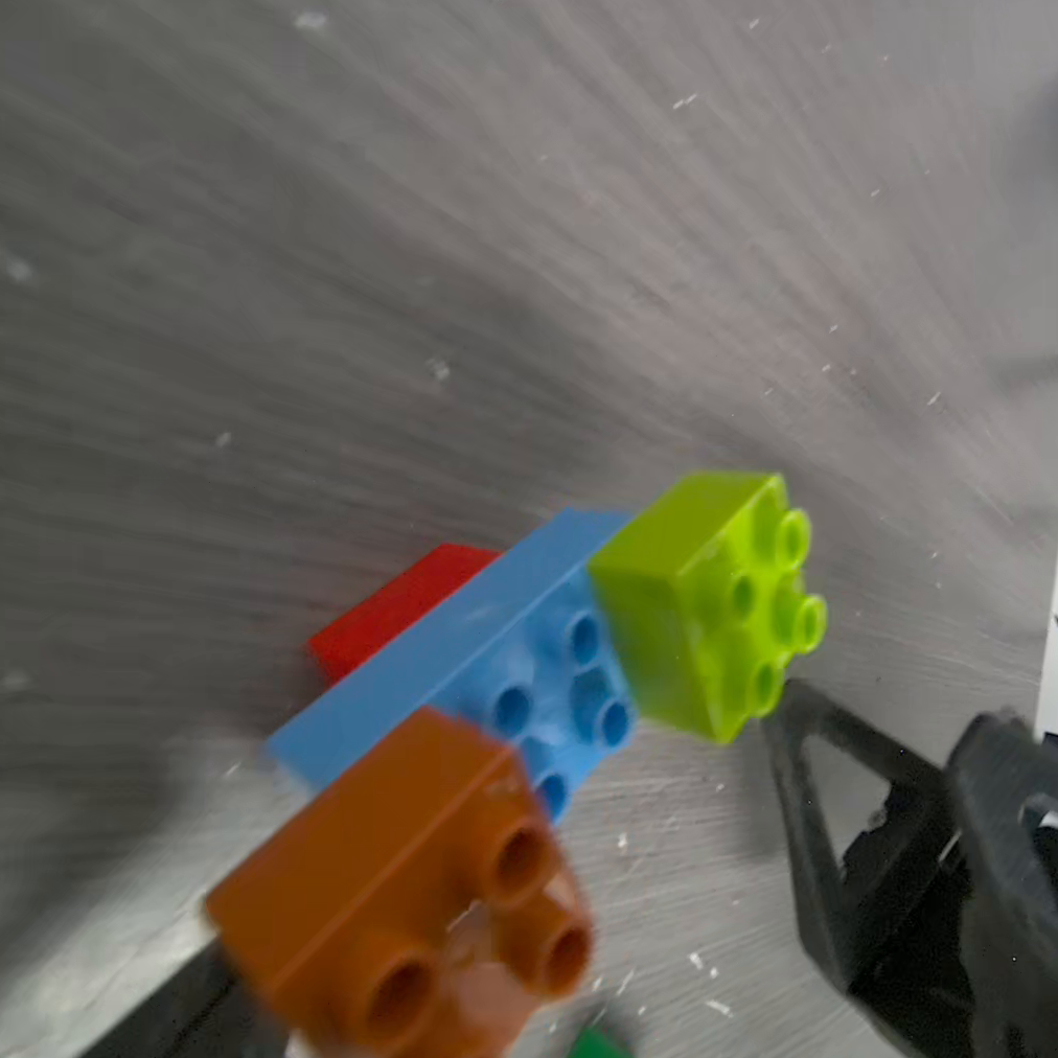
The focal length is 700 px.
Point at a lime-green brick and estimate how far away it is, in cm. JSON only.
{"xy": [708, 604], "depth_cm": 10.5}
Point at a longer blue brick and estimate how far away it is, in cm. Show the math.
Location: (506, 657)
Edges: (432, 612), (572, 793)
Size in pixels = √((572 − 432)² + (793 − 612)²) = 229 px
Actual size ≈ 3.4 cm
Depth = focal length × actual size ÷ size in pixels = 700 × 3.4 ÷ 229 = 10.4 cm
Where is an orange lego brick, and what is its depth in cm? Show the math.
Location: (401, 922)
Edges: (318, 796), (521, 1030)
Size in pixels = √((521 − 318)² + (1030 − 796)²) = 310 px
Actual size ≈ 3.2 cm
Depth = focal length × actual size ÷ size in pixels = 700 × 3.2 ÷ 310 = 7.2 cm
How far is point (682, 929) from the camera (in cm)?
21.2
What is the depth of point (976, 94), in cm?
34.6
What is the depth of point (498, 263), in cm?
14.1
